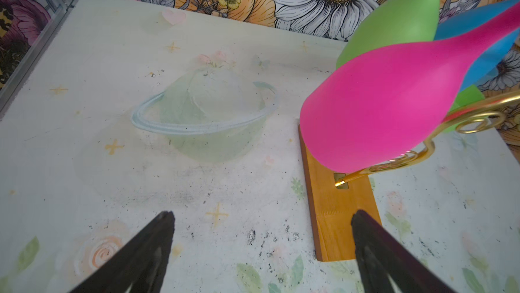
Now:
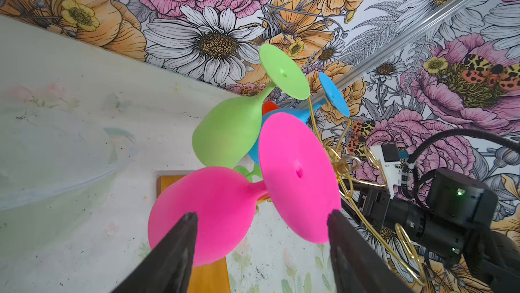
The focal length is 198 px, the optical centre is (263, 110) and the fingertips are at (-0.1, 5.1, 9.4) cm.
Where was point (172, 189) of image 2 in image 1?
[327, 82]
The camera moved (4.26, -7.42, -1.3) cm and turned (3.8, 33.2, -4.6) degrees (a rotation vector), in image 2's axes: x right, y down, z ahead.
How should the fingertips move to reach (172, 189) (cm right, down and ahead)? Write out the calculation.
Same point in image 1: (327, 82)
Lens distortion: small
With the camera's turn undone = (327, 82) rotated by (-3.8, -33.2, 4.6) degrees = (210, 96)
Shift in y = 96 - 189 = -93 px
Pixels from centre = 96 - 110 = -14 px
Depth = (focal length * move down - pixels from centre * move ahead) / shift = (198 * (-7.42) - (-14) * (-1.3)) / (-93) = (-1469.16 - 18.2) / (-93) = -1487.36 / (-93) = 16.0 cm
Right of the camera ≈ -7.3 cm
Down from the camera ≈ 5.9 cm
Offset = (right, down, depth) - fingertips = (-7.3, 5.9, 16.0) - (-0.1, 5.1, 9.4) = (-7.2, 0.8, 6.6) cm
Between the fingers? no
